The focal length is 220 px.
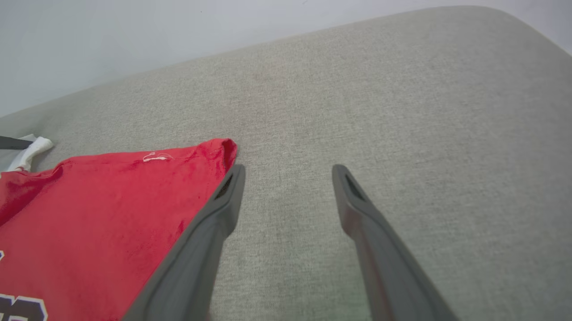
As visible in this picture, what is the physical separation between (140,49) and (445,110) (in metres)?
0.577

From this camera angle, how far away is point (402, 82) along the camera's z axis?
0.212 metres

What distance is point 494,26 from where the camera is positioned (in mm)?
247

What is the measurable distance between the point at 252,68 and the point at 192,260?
0.262 metres

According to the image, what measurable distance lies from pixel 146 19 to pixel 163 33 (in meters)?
0.037

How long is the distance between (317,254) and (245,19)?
1.515 feet

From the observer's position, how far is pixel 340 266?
0.449 feet

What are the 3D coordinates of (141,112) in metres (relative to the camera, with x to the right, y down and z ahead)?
(-0.180, -0.058, 0.271)

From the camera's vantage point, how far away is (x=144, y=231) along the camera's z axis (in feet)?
0.561

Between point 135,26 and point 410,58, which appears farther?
point 135,26

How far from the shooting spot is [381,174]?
0.536 ft

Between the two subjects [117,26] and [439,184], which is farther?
[117,26]

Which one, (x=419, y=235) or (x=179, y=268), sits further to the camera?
(x=419, y=235)

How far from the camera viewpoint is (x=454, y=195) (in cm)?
14.6

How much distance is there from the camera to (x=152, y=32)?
0.444 metres

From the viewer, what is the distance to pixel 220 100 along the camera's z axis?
0.817ft

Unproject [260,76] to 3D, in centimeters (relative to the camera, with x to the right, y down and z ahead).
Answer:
(-2.9, -9.9, 26.3)
